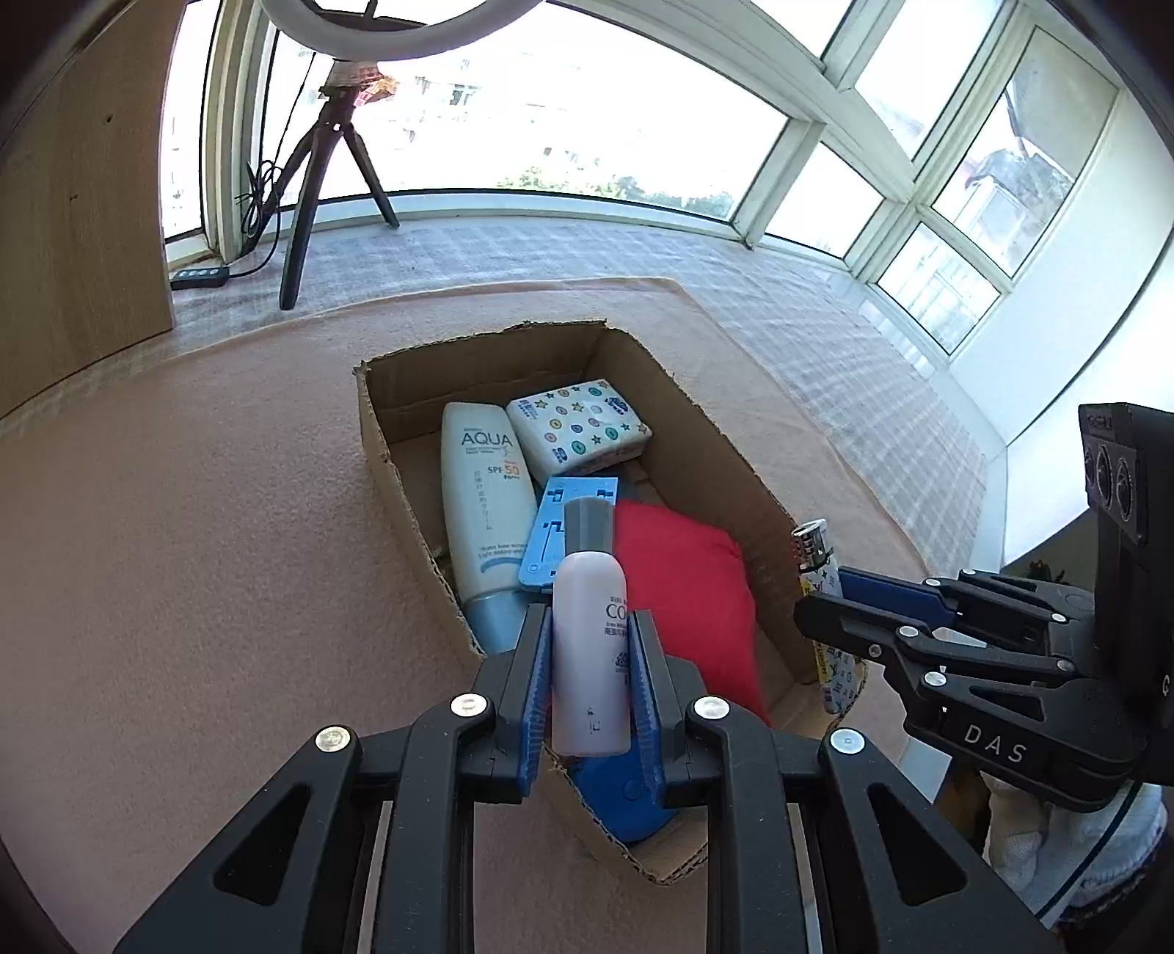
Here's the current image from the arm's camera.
- width of the white bottle located at column 588, row 693? (in cm)
- About 1.8 centimetres.
- Does the cardboard box located at column 690, row 472 or the white bottle located at column 588, row 693 sit farther from the camera?
- The cardboard box.
- I need the actual distance from the cardboard box located at column 690, row 472 to the white bottle located at column 588, row 693, not the on-screen one. (in cm)
- About 18.5 centimetres.
